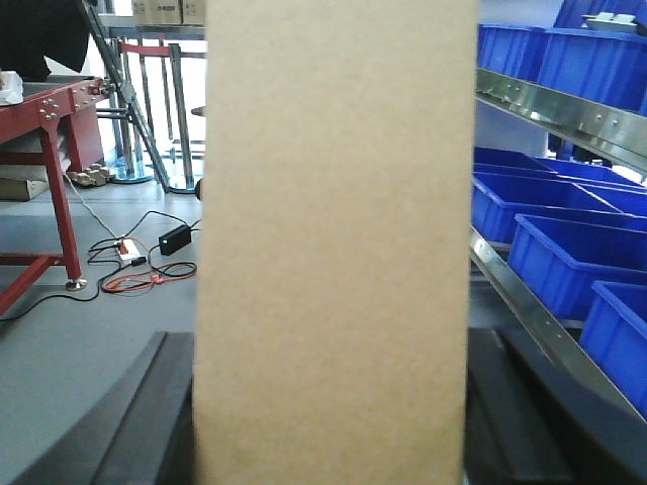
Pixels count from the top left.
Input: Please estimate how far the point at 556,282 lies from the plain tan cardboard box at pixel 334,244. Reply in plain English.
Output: They're about 137.3 centimeters apart.
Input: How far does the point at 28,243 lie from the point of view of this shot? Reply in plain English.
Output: About 239.5 centimeters.
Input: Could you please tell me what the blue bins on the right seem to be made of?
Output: They seem to be made of plastic.
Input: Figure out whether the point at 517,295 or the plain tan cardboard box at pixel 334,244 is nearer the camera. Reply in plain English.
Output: Should be the plain tan cardboard box at pixel 334,244.
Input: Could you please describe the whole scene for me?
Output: A large, plain tan object fills the middle of the view, with dark gripper parts on either side of its lower end. Behind it is an indoor work area with a grey floor, a red-framed table and some cables on the left. Blue bins line a metal structure on the right.
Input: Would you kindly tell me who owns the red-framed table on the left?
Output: I'm sorry, but I can't tell who owns it from the photo.
